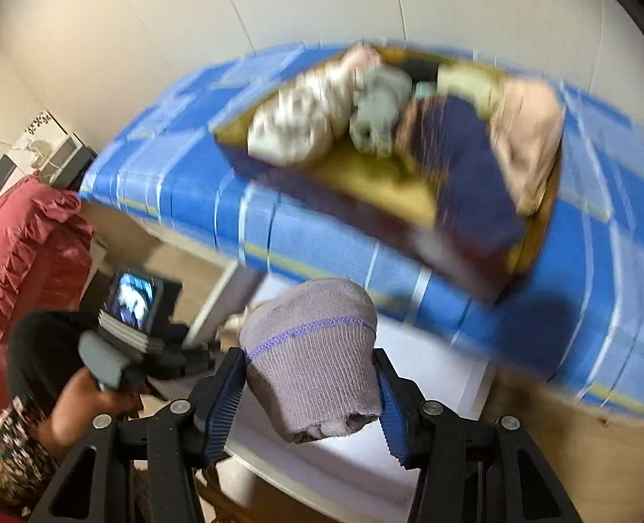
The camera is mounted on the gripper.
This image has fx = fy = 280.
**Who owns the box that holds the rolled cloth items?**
The photo does not show who owns the box, so I cannot tell.

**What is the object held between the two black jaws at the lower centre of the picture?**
A rolled grey cloth item

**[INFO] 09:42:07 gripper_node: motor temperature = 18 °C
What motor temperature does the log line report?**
The log line reports a motor temperature of 18 °C.

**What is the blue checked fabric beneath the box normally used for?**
Covering a surface

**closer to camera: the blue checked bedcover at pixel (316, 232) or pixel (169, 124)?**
the blue checked bedcover at pixel (316, 232)

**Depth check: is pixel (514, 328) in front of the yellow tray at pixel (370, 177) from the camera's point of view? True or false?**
true

